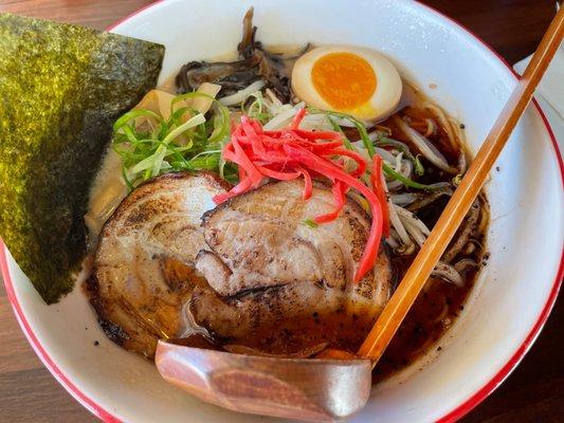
Query: Please report the distance between the lens and the soft-boiled egg half seen at (347, 81). Give it in cm. Format: JSON
Result: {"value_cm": 46.7}
Query: Estimate the real-world distance between the chashu pork slice seen at (287, 271) and the soft-boiled egg half seen at (347, 81). Give it in cm. Format: JSON
Result: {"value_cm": 13.7}
Query: How wide is the soft-boiled egg half seen at (347, 81) where the fingers would close on it (cm)? Format: JSON
Result: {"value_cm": 3.5}
